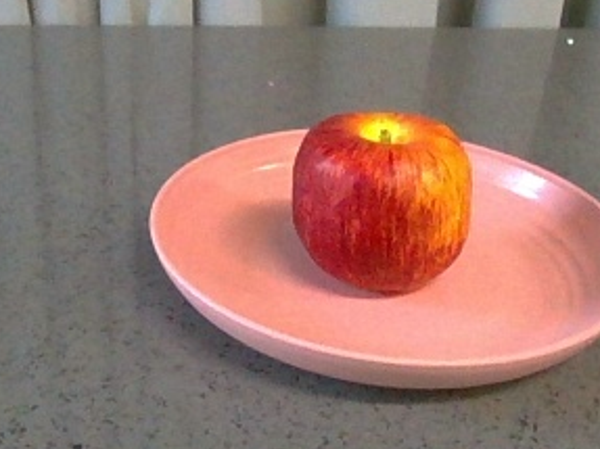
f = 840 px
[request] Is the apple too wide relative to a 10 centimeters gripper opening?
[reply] no
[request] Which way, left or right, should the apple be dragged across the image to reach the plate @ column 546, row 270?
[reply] right
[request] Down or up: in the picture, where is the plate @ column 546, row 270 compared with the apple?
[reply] down
